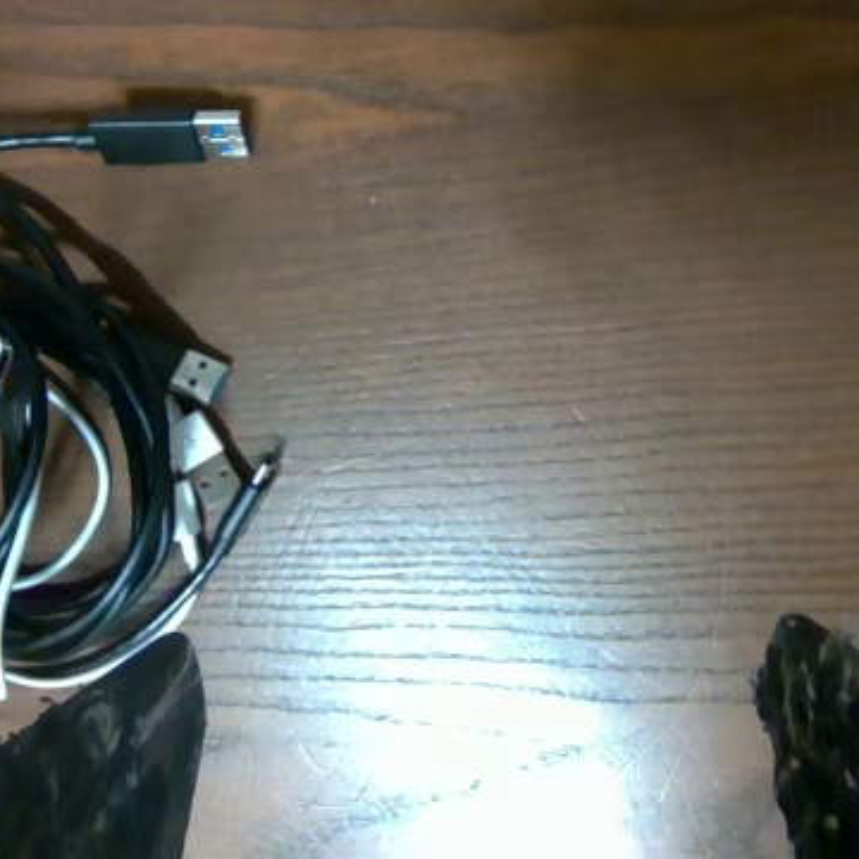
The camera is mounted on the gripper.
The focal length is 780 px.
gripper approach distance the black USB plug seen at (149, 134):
149mm
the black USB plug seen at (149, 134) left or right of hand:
Left
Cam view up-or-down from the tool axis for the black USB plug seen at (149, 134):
Up
